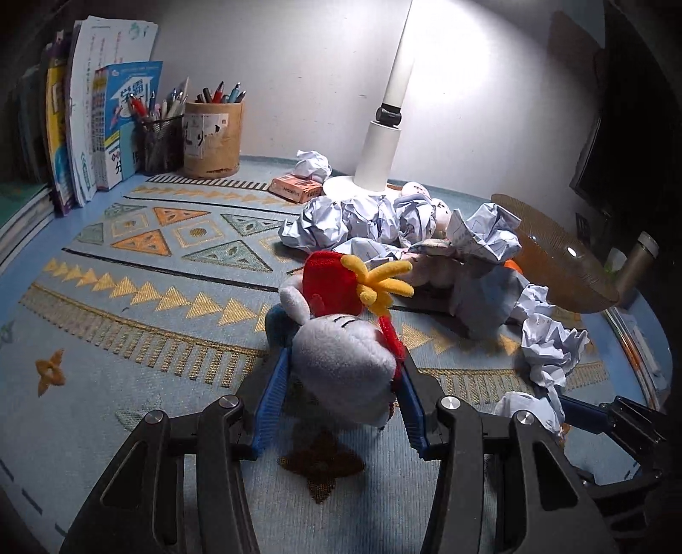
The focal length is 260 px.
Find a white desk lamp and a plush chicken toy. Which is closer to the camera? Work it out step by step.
White desk lamp: at (373, 170), depth ~ 34.8 cm
Plush chicken toy: at (344, 358), depth ~ 9.3 cm
Comparison: 9.3 < 34.8
Closer to the camera: plush chicken toy
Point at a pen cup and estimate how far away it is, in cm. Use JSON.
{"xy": [212, 128], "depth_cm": 28.9}
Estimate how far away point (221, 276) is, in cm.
20.1
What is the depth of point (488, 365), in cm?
18.5
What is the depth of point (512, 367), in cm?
18.7
